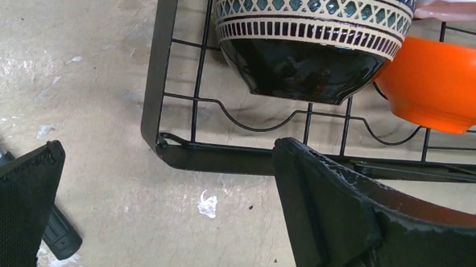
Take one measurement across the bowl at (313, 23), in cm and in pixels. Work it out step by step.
Physical size ≈ 9.6 cm
Opposite edges: (216, 23), (400, 45)
Size in the image = √((400 − 216)² + (45 − 23)²) = 185 px
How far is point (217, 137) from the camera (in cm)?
26.4
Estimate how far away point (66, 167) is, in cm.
23.2
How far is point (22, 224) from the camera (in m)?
0.110
